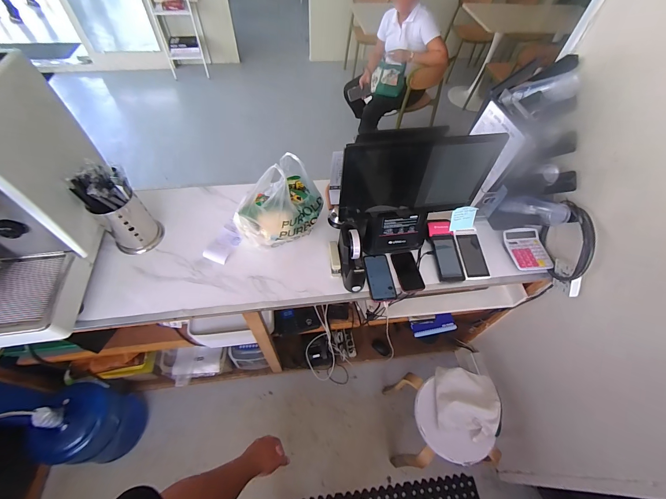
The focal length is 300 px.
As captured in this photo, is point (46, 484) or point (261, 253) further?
point (46, 484)

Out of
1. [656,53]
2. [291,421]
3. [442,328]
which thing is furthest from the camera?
[291,421]

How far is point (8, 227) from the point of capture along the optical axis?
2.139 ft

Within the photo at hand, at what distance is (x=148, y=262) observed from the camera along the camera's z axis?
0.909 metres

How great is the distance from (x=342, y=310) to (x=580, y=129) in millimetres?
954

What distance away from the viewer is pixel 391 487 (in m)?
1.255

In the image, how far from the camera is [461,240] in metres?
0.952

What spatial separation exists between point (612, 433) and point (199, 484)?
1073 mm

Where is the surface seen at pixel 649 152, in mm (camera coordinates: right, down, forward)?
(722, -220, 686)

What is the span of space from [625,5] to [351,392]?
157.8 centimetres

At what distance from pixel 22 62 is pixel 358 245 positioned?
0.871m

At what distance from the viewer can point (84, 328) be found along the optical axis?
0.757 m

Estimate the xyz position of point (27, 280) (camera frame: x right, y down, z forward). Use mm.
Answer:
(-770, 79, 758)

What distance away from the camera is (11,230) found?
2.156ft

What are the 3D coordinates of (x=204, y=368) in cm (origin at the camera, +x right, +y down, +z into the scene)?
(-51.1, 47.4, 119.7)

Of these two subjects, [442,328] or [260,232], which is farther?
[442,328]

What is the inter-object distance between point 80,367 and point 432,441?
4.183 feet

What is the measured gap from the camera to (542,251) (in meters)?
0.950

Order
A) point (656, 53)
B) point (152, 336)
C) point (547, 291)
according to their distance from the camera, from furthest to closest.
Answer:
point (152, 336), point (547, 291), point (656, 53)

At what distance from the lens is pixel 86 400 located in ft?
3.430

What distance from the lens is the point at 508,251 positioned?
3.147ft

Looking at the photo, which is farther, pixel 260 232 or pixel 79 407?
pixel 79 407

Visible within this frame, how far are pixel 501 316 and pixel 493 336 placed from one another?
124 millimetres
